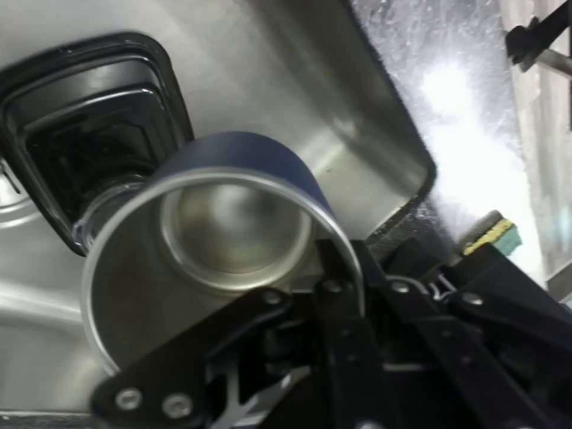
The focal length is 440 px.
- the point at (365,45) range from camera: 24.7 cm
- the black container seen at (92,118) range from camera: 30.3 cm
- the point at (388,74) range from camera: 27.1 cm
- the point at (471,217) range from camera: 49.0 cm
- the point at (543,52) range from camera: 48.6 cm
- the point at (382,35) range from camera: 24.9 cm
